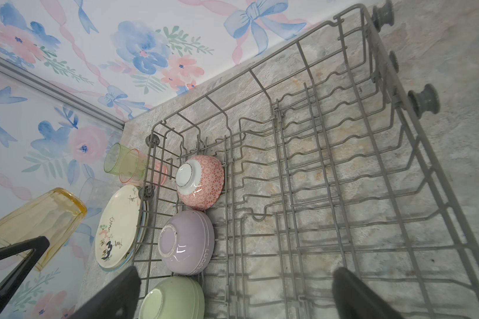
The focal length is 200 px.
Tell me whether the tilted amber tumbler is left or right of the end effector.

left

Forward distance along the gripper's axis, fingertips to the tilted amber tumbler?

15.7 cm

